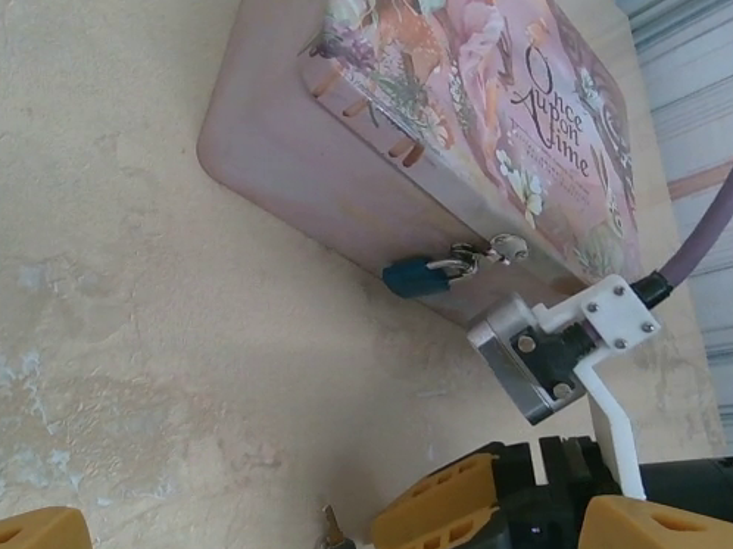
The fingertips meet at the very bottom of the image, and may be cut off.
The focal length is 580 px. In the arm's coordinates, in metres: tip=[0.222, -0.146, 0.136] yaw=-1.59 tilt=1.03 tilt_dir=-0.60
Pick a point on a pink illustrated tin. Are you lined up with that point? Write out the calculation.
Pink illustrated tin: at (449, 100)
Going straight down, the gripper lands at: (67, 521)
Gap right in the picture ≈ 0.092 m
Gap up in the picture ≈ 0.159 m
Picture right, in the arm's axes = (cos(yaw), sin(yaw)) = (cos(-1.59), sin(-1.59)) = (-0.019, -1.000)
Picture up, in the arm's axes = (-sin(yaw), cos(yaw)) = (1.000, -0.019)
Move = gap right * picture right + gap up * picture up = 0.092 * (-0.019, -1.000) + 0.159 * (1.000, -0.019) = (0.157, -0.095) m
New position = tip + move = (0.222, -0.146) + (0.157, -0.095) = (0.379, -0.241) m
Length of the move = sqrt(0.157^2 + (-0.095)^2) = 0.184 m
Lined up (within 0.02 m)? 0.184 >= 0.02, so no
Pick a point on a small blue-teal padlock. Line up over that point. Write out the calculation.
Small blue-teal padlock: at (418, 275)
Going straight down, the gripper lands at: (67, 521)
Gap right in the picture ≈ 0.136 m
Gap up in the picture ≈ 0.114 m
Picture right, in the arm's axes = (cos(yaw), sin(yaw)) = (cos(-1.59), sin(-1.59)) = (-0.019, -1.000)
Picture up, in the arm's axes = (-sin(yaw), cos(yaw)) = (1.000, -0.019)
Move = gap right * picture right + gap up * picture up = 0.136 * (-0.019, -1.000) + 0.114 * (1.000, -0.019) = (0.111, -0.138) m
New position = tip + move = (0.222, -0.146) + (0.111, -0.138) = (0.333, -0.284) m
Length of the move = sqrt(0.111^2 + (-0.138)^2) = 0.177 m
Lined up before the move (within 0.02 m)? 0.177 >= 0.02, so no
